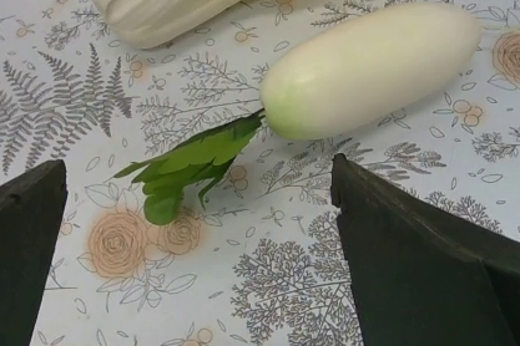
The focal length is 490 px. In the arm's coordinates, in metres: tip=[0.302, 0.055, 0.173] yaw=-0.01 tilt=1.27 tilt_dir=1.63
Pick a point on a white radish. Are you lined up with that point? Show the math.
White radish: pixel (370, 69)
Spot straight below the gripper: (261, 239)
Offset right in the picture ~ 0.069 m
Offset up in the picture ~ 0.081 m
Picture right, in the arm's axes = (cos(yaw), sin(yaw)) = (cos(-0.01), sin(-0.01)) = (1.000, -0.010)
Picture up, in the arm's axes = (-sin(yaw), cos(yaw)) = (0.010, 1.000)
Move = offset right * picture right + offset up * picture up = 0.069 * (1.000, -0.010) + 0.081 * (0.010, 1.000) = (0.070, 0.080) m
Target = tip + move = (0.302, 0.055) + (0.070, 0.080) = (0.372, 0.135) m
Length of the move = sqrt(0.070**2 + 0.080**2) = 0.106 m
Lined up (within 0.02 m)? 0.106 >= 0.02, so no
